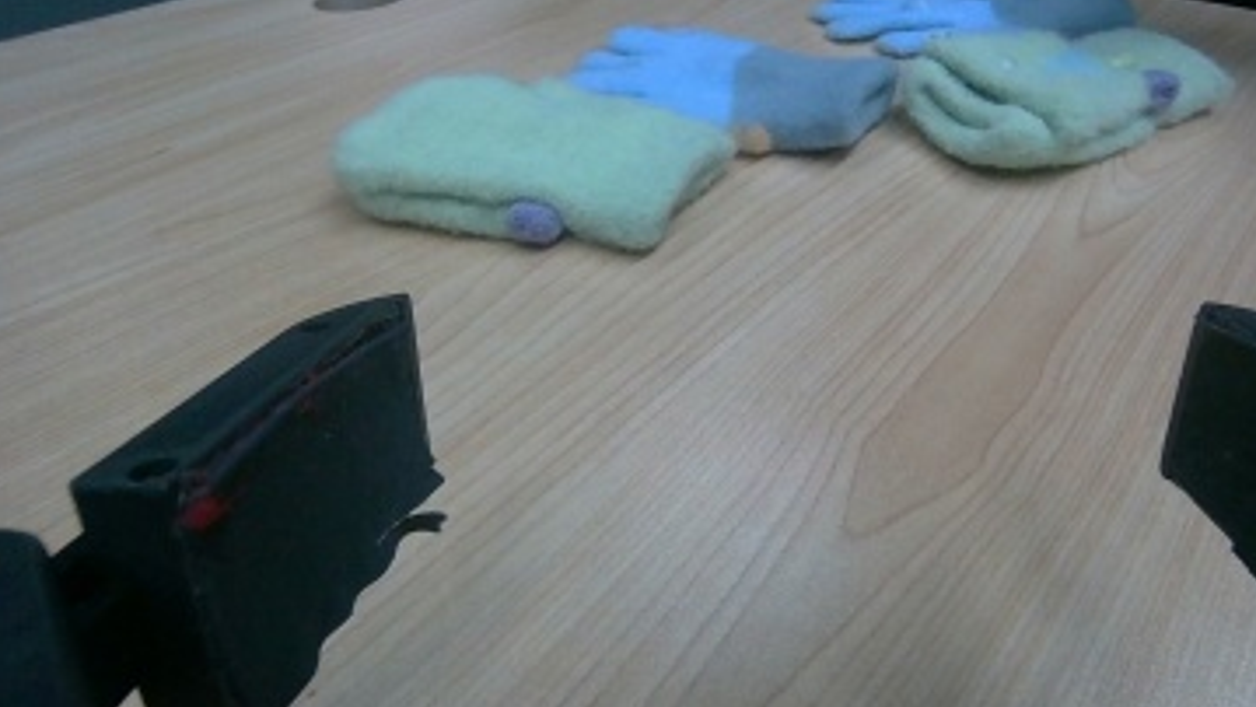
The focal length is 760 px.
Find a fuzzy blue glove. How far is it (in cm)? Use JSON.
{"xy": [900, 12], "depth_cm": 34.6}
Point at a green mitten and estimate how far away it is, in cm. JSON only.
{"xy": [491, 155], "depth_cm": 22.7}
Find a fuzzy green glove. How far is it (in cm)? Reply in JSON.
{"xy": [1026, 99], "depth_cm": 24.3}
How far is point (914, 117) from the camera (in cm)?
26.5
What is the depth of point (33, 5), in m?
1.311
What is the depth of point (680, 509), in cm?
15.1
